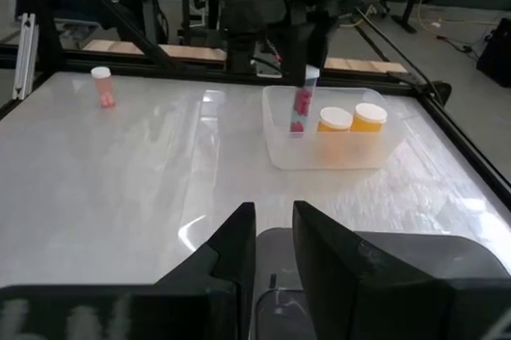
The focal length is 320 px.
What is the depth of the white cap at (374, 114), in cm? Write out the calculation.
True size ≈ 4.2 cm
Edge pixels: (355, 108), (386, 118)
Apparent size = sqrt((386 - 355)^2 + (118 - 108)^2) = 33 px
Distance from the camera = focal length * true size / apparent size = 320 * 4.2 / 33 = 40.7 cm
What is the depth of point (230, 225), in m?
0.087
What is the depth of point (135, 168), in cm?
40.9
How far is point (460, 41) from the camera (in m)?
3.494
